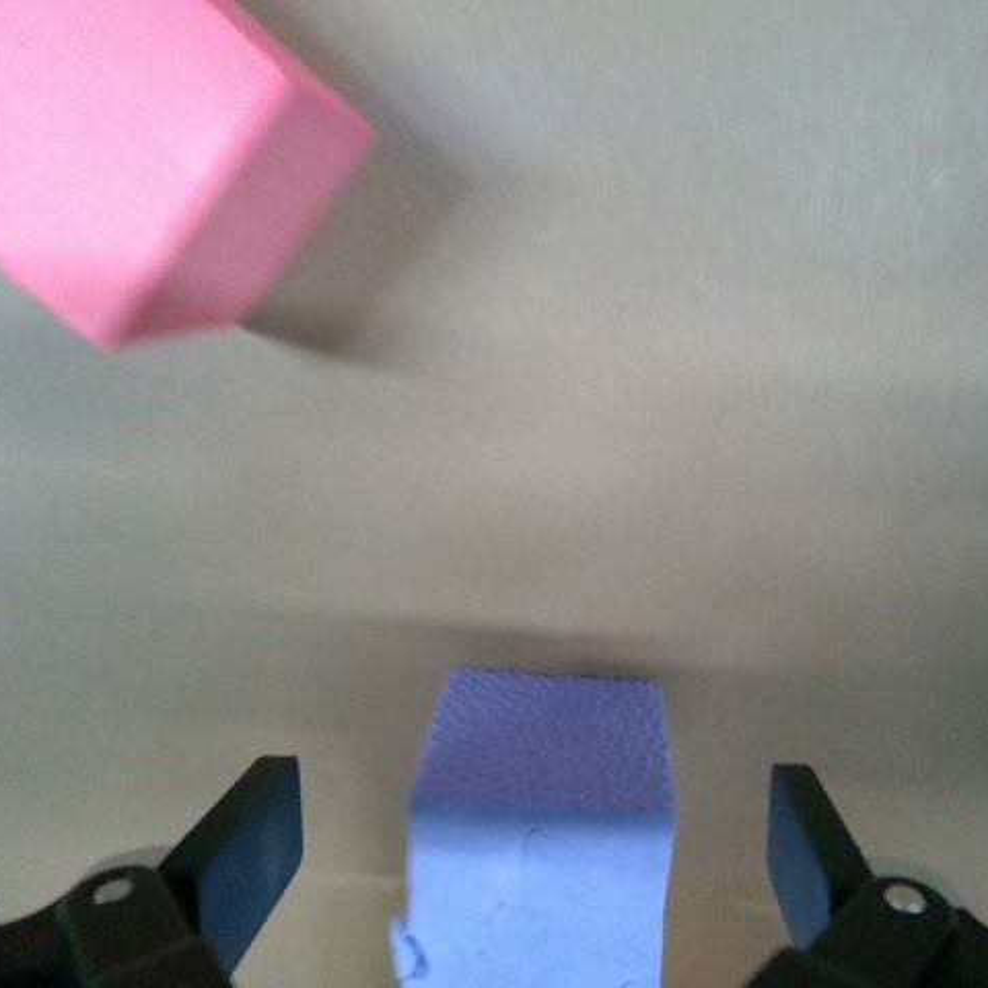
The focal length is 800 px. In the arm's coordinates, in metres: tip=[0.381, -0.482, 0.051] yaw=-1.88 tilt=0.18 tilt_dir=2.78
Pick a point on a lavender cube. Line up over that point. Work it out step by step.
Lavender cube: pixel (540, 824)
Going straight down, the gripper lands at: (541, 760)
Gap right in the picture ≈ 0.000 m
Gap up in the picture ≈ -0.007 m
Picture right, in the arm's axes = (cos(yaw), sin(yaw)) = (cos(-1.88), sin(-1.88)) = (-0.304, -0.953)
Picture up, in the arm's axes = (-sin(yaw), cos(yaw)) = (0.953, -0.304)
Move = gap right × picture right + gap up × picture up = 0.000 × (-0.304, -0.953) + (-0.007) × (0.953, -0.304) = (-0.007, 0.002) m
New position = tip + move = (0.381, -0.482) + (-0.007, 0.002) = (0.374, -0.480) m
Distance to move = √((-0.007)² + 0.002²) = 0.007 m
Already lined up (within 0.02 m)? 0.007 < 0.02, so yes
